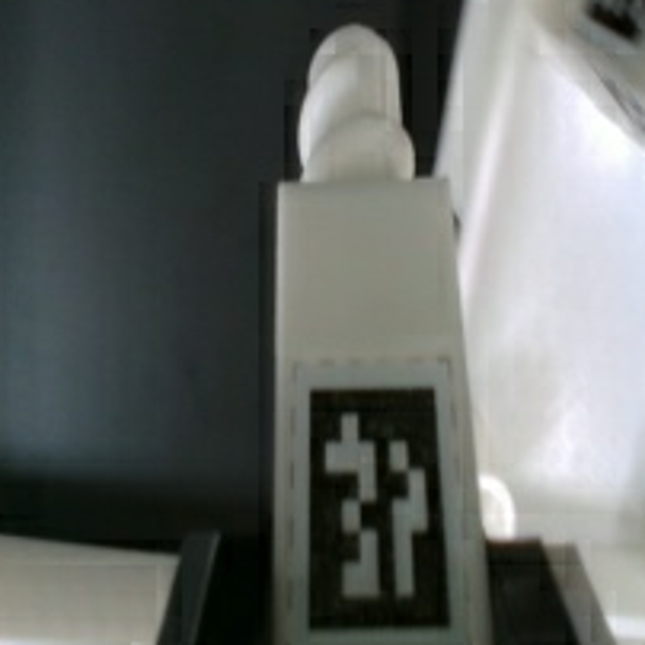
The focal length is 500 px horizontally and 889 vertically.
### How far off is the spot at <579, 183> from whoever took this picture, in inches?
7.3 in

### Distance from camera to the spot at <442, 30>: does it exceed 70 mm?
yes

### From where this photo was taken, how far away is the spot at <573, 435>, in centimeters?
22.0 cm

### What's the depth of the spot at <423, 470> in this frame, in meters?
0.075 m

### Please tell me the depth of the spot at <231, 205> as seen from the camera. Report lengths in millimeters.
179 mm

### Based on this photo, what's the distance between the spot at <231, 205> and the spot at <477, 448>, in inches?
4.6 in

